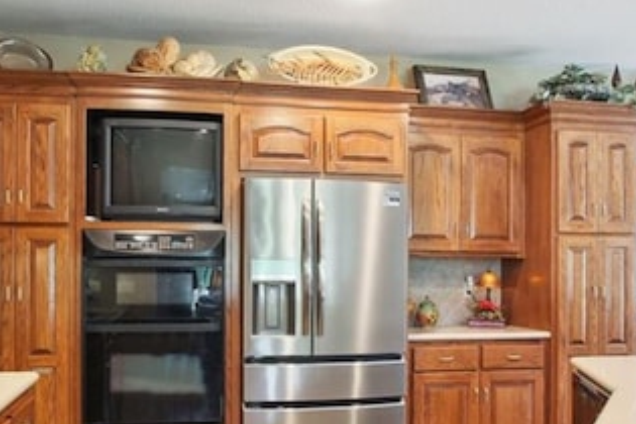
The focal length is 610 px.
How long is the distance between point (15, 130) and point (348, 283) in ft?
6.11

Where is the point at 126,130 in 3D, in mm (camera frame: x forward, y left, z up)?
(3098, 983, 407)

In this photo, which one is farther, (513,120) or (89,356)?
(513,120)

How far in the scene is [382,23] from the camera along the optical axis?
3476mm

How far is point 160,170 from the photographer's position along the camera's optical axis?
10.3 feet

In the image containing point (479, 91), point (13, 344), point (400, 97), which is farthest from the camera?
point (479, 91)

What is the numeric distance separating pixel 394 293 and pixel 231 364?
0.94 metres

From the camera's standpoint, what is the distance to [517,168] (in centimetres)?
392

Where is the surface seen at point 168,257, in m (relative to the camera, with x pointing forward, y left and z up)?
(3.07, 0.77, -0.24)

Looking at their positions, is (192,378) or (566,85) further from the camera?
(566,85)

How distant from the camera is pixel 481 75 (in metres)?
4.10

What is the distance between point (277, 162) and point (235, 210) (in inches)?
13.8

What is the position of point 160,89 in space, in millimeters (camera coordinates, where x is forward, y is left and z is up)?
(3167, 820, 619)

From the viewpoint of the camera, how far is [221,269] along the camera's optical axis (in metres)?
3.13

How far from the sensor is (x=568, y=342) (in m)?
3.59

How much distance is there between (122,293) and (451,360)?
1.86m

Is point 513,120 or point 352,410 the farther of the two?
point 513,120

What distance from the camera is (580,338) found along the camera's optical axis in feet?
11.9

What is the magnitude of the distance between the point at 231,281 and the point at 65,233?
34.3 inches

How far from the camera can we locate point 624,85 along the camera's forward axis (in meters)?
4.11

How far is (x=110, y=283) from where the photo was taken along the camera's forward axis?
3.04 m

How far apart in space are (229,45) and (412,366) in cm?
218

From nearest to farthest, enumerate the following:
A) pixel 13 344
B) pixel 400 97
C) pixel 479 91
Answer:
pixel 13 344
pixel 400 97
pixel 479 91
